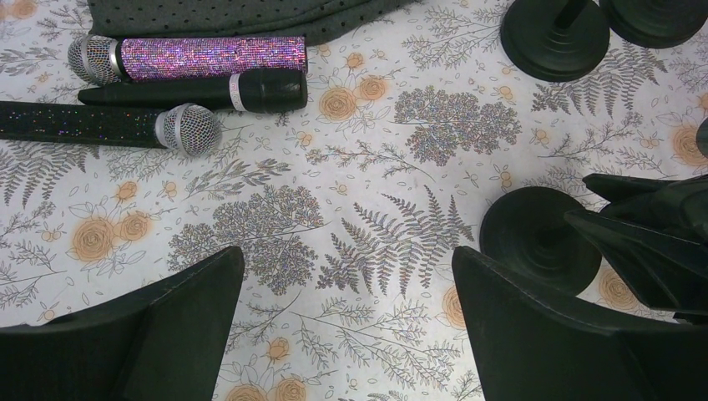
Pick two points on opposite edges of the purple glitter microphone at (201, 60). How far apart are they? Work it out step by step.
Real span ≈ 23.3 cm
Edges: (68, 60), (306, 60)
Apparent span = 306 − 68 = 238 px
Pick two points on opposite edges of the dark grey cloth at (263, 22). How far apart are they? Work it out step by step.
Real span ≈ 28.7 cm
Edges: (93, 22), (368, 22)
Apparent span = 368 − 93 = 275 px
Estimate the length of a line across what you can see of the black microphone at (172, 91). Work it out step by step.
Real span ≈ 23.3 cm
Edges: (81, 91), (306, 91)
Apparent span = 306 − 81 = 225 px
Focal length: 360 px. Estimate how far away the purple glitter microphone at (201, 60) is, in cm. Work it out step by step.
Distance = focal length × real span / apparent span = 360 × 23.3 / 238 = 35.2 cm
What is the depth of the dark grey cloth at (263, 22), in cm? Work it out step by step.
Distance = focal length × real span / apparent span = 360 × 28.7 / 275 = 37.6 cm
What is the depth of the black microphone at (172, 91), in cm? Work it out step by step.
Distance = focal length × real span / apparent span = 360 × 23.3 / 225 = 37.3 cm
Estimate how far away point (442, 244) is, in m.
0.344
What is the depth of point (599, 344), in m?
0.063
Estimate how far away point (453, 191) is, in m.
0.356
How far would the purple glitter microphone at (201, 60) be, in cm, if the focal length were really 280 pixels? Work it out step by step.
Distance = focal length × real span / apparent span = 280 × 23.3 / 238 = 27.4 cm
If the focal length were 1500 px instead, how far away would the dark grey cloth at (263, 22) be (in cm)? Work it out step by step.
Distance = focal length × real span / apparent span = 1500 × 28.7 / 275 = 156.5 cm
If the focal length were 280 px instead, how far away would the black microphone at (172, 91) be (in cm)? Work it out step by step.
Distance = focal length × real span / apparent span = 280 × 23.3 / 225 = 29.0 cm
